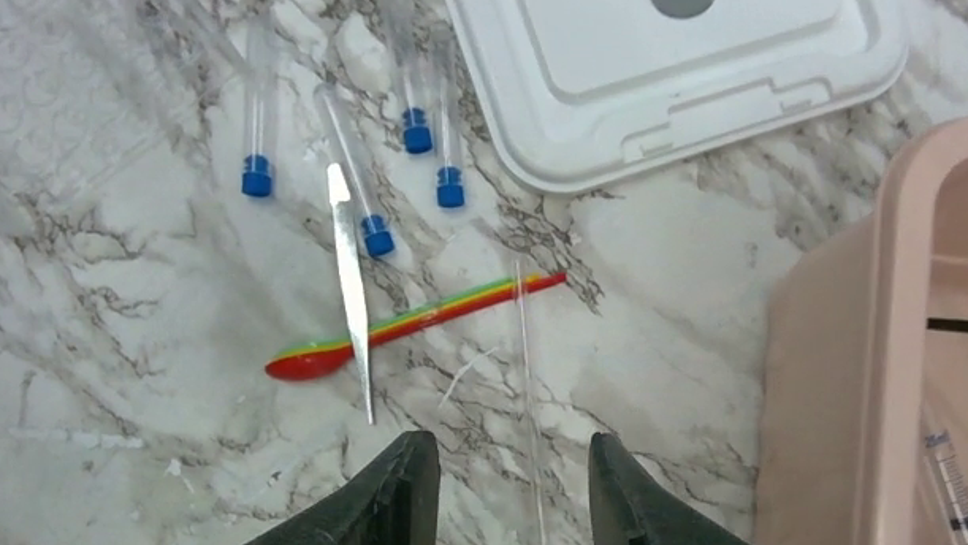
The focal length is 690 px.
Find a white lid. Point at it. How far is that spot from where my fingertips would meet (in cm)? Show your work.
Where the fingertips would meet: pixel (512, 446), depth ≈ 14.9 cm
White lid: pixel (623, 86), depth ≈ 32.4 cm
Ahead = object depth - fingertip depth = 32.4 - 14.9 = 17.5 cm
Right of the fingertips ≈ 4.6 cm
Down from the fingertips ≈ -14.8 cm
Straight-line distance = √(ahead² + right² + down²) = √(17.5² + 4.6² + (-14.8)²) = 23.4 cm
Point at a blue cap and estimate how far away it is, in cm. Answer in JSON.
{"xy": [259, 181], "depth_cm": 31.5}
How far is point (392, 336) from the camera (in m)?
0.322
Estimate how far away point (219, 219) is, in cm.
32.1
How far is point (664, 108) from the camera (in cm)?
32.3
